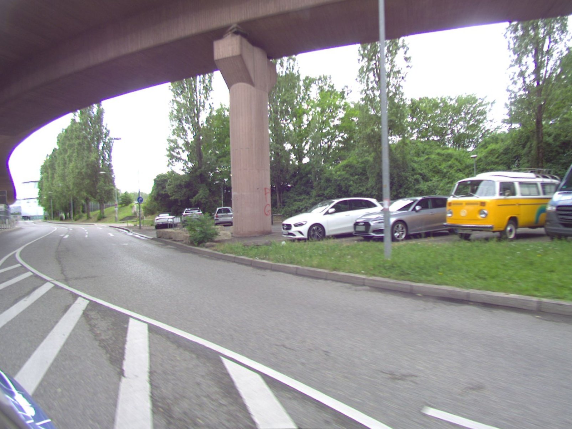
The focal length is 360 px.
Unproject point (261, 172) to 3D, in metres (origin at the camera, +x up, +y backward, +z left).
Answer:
(2.00, -17.74, 1.20)

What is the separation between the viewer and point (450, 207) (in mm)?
10744

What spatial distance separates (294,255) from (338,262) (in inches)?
73.7

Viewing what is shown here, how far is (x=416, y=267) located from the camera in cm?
745

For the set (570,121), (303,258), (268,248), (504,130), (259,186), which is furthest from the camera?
(504,130)

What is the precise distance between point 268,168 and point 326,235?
5.60 meters

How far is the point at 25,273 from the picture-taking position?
9.35m

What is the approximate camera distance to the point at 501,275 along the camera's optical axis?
6.61m

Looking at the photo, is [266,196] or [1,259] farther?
[266,196]

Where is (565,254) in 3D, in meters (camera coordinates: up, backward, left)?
(-0.80, -7.21, -5.80)

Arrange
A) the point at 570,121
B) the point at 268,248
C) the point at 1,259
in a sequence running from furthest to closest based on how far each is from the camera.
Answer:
1. the point at 570,121
2. the point at 1,259
3. the point at 268,248

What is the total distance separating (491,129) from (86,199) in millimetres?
78461

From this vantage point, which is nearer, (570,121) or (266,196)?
(266,196)

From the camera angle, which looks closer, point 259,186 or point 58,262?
point 58,262

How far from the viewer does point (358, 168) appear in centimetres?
3371

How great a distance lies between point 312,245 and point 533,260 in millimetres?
5713

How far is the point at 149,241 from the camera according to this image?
64.4 feet

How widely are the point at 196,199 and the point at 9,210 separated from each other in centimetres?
3953

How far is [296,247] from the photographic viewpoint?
36.4ft

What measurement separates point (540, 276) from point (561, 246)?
2.62 meters

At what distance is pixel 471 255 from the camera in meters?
7.80

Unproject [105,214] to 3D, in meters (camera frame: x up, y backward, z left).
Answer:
(-0.04, -73.48, 36.42)

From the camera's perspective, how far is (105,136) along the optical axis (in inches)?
2804
